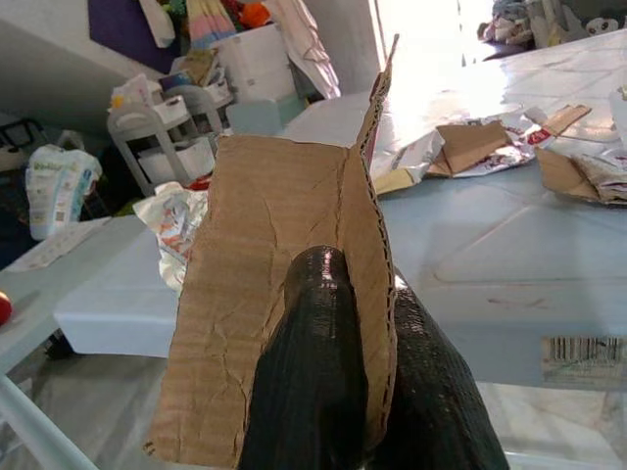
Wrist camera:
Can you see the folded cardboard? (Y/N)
Y

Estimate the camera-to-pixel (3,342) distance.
0.887 metres

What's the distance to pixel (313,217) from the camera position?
0.138 metres

